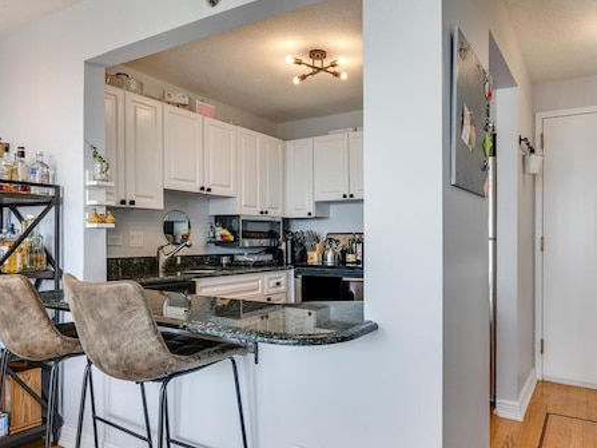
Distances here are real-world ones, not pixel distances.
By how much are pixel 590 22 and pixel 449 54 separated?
5.20ft

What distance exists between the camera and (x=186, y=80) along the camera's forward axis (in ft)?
12.1

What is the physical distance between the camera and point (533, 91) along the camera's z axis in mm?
3521

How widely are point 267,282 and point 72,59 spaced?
2.13 meters

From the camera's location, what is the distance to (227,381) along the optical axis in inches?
73.0

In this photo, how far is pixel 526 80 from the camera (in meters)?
3.17

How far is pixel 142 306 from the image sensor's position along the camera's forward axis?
4.55 ft

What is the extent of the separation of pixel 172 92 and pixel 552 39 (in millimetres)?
2664

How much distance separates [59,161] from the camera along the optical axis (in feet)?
8.45

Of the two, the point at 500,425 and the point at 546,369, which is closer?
the point at 500,425

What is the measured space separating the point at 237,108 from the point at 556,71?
2771mm

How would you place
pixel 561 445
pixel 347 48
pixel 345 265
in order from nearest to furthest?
pixel 561 445, pixel 347 48, pixel 345 265

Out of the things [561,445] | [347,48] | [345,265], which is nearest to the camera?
[561,445]

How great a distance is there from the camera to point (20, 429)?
251 cm

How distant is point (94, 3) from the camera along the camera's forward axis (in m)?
2.45

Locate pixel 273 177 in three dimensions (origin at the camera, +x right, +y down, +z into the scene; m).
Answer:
(-0.24, -0.45, 4.43)

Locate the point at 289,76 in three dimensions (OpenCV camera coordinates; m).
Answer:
(-0.06, -1.12, 3.52)

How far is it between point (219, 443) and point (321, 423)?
1.69 feet

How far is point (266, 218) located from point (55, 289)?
7.49ft

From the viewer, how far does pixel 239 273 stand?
3.55 meters

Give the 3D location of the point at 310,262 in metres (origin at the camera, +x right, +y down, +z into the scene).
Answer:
(0.13, 0.38, 4.47)

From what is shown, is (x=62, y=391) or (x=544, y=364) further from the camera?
(x=544, y=364)

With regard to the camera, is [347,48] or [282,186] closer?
[347,48]
